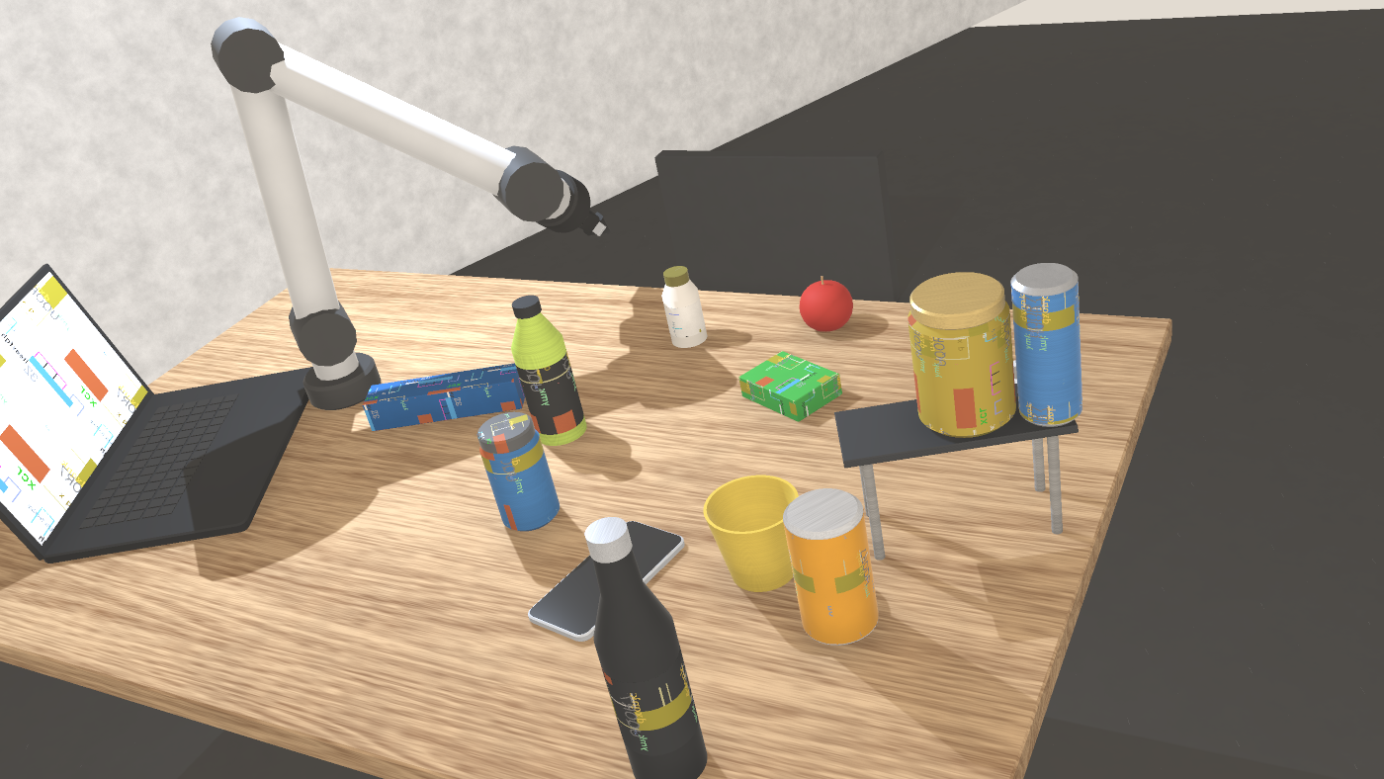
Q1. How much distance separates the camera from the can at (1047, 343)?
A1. 104 centimetres

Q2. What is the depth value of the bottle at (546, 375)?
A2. 139 centimetres

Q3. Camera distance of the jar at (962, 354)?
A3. 105 centimetres

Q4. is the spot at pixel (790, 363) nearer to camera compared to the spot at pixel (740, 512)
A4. nope

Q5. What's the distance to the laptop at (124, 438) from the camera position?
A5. 162 centimetres

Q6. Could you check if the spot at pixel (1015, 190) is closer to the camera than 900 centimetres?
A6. yep

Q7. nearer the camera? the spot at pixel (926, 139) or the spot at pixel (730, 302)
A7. the spot at pixel (730, 302)

